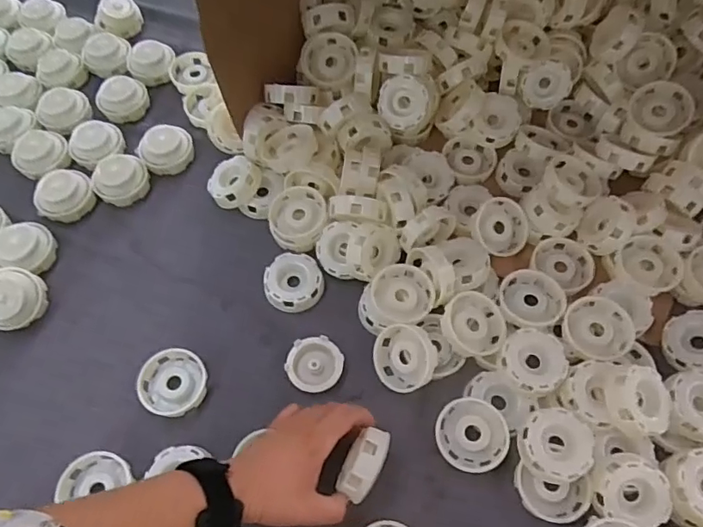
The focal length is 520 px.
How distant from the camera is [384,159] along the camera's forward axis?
25.05 inches

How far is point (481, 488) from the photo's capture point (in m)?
0.489

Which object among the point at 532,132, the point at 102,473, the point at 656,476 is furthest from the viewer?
the point at 532,132

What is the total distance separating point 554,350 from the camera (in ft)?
1.682

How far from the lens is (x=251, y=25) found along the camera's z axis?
1.896ft

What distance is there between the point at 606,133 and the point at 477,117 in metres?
0.161

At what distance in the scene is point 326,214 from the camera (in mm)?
591

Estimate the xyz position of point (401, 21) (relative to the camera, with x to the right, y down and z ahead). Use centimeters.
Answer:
(6.4, -31.4, 67.9)

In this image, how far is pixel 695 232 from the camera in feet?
1.923

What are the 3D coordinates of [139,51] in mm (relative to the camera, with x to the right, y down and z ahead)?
(-305, -307, 754)

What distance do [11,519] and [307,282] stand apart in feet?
1.126

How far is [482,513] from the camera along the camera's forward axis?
0.481m

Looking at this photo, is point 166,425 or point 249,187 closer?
point 166,425

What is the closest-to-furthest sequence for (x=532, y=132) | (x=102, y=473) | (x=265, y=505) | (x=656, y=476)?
(x=265, y=505)
(x=656, y=476)
(x=102, y=473)
(x=532, y=132)

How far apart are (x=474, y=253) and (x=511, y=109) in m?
0.201

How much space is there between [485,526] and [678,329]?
28.6cm

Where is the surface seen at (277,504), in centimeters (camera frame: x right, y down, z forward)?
(-5.7, 18.5, 40.1)

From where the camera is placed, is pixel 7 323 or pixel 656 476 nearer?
pixel 656 476

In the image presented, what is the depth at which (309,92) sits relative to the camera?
0.619m

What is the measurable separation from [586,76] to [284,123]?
382 millimetres

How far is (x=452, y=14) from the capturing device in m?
0.666

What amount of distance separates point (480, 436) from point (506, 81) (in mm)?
425

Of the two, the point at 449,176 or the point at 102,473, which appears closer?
the point at 102,473
